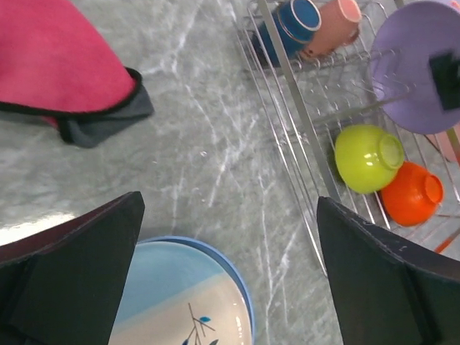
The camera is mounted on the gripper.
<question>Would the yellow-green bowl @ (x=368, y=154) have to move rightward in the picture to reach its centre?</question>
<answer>No.</answer>
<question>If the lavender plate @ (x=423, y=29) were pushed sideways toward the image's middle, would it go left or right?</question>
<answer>Left.</answer>
